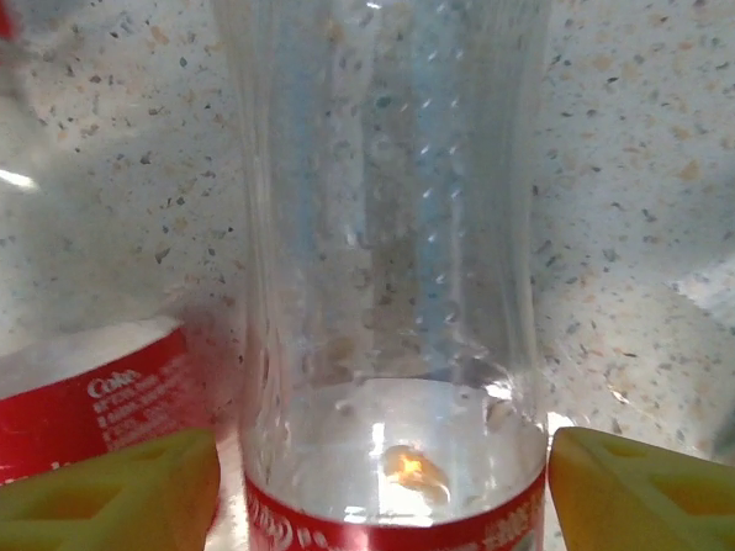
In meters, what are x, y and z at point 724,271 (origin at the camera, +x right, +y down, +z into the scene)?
(0.092, -0.001, 0.121)

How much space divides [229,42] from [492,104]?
0.223 ft

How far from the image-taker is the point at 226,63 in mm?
122

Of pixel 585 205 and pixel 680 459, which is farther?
pixel 585 205

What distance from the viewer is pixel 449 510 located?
76mm

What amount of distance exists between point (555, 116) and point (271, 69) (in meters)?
0.07

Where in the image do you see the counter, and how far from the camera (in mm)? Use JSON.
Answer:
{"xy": [670, 158], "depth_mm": 118}

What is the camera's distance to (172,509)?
7.4cm

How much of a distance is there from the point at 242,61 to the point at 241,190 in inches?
1.28

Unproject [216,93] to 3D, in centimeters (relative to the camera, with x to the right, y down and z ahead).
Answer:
(-3.9, -4.7, 12.4)

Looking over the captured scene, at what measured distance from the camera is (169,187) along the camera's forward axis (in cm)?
12.9

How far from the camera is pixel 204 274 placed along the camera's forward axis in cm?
13.2

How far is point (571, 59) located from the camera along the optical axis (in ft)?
0.38

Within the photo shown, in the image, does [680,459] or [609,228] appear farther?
[609,228]

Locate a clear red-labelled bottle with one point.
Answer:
[386,220]

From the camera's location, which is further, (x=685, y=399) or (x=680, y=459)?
(x=685, y=399)

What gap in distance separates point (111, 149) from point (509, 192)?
0.345 ft

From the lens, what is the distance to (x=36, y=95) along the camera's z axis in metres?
0.13

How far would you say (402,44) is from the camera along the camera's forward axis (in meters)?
0.12
